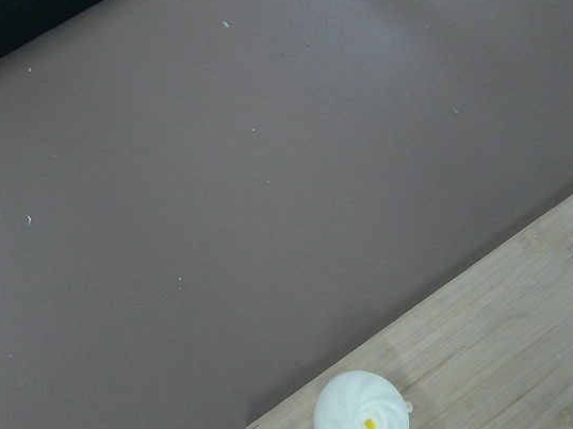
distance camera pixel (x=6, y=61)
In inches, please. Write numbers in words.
Sixteen inches.

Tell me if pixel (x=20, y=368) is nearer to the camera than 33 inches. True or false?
True.

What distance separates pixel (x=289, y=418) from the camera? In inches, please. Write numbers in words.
Thirteen inches.

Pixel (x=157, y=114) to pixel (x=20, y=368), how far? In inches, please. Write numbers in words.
Eight inches.

